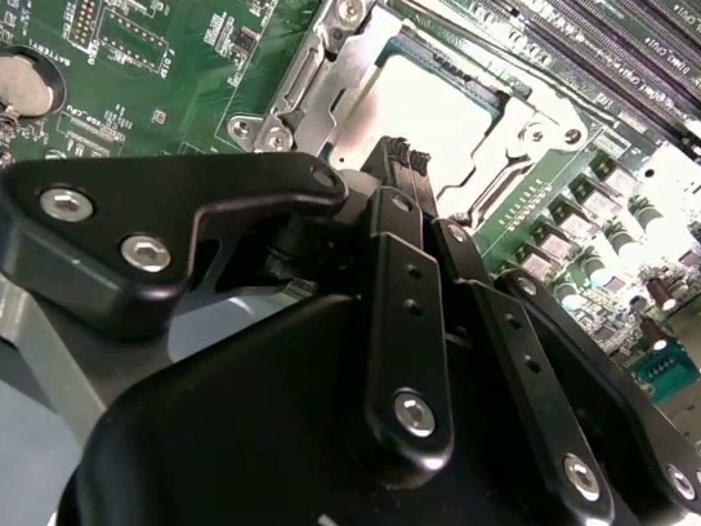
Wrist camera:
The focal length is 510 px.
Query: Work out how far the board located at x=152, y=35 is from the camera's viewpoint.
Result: It's roughly 15.8 centimeters from the lens.
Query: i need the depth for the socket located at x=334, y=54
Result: Roughly 15.4 centimeters.
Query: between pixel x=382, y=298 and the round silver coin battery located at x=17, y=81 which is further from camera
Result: The farther one is the round silver coin battery located at x=17, y=81.
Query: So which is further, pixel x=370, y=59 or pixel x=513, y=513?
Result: It would be pixel x=370, y=59.
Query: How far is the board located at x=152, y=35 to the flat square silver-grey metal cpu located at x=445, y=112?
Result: My estimate is 9.4 centimeters.
